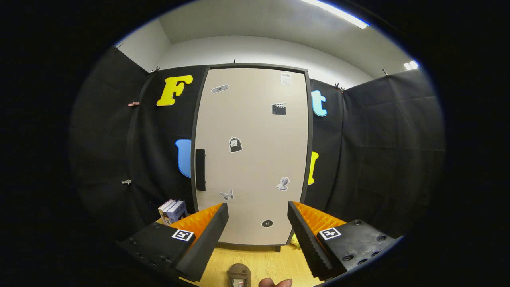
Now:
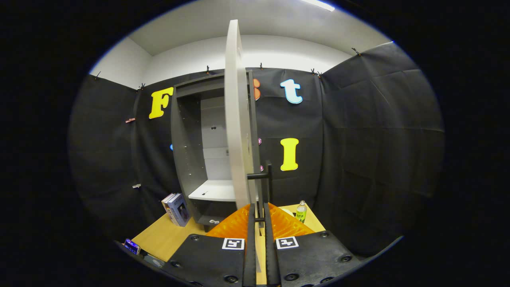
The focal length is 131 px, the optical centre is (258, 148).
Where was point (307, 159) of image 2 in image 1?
[322, 175]
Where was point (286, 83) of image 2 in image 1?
[313, 93]
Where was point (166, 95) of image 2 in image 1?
[182, 82]
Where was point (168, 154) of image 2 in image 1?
[171, 150]
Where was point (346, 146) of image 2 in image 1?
[363, 164]
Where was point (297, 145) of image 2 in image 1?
[316, 159]
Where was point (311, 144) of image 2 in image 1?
[328, 160]
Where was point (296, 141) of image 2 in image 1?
[316, 155]
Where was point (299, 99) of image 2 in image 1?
[324, 112]
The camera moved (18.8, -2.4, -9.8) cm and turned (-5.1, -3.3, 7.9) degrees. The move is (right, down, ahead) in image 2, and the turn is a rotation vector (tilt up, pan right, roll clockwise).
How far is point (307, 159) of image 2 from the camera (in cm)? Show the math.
Same point in image 1: (322, 175)
Lens distortion: too large to triangulate
Depth: about 103.2 cm
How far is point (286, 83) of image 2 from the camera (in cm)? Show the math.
Same point in image 1: (313, 93)
Lens distortion: too large to triangulate
Depth: about 91.7 cm
